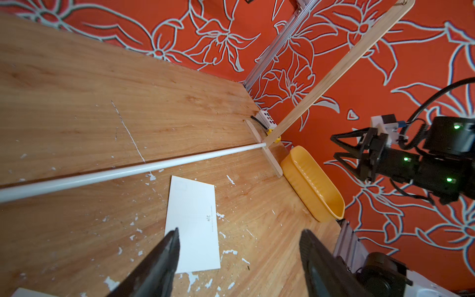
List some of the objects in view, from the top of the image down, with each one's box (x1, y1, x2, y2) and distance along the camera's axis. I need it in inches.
white power strip: [255, 110, 277, 129]; 26.7 in
wooden post stand: [244, 119, 283, 177]; 22.0 in
yellow plastic bin: [281, 146, 345, 222]; 25.3 in
white rectangular board: [165, 176, 220, 273]; 12.0 in

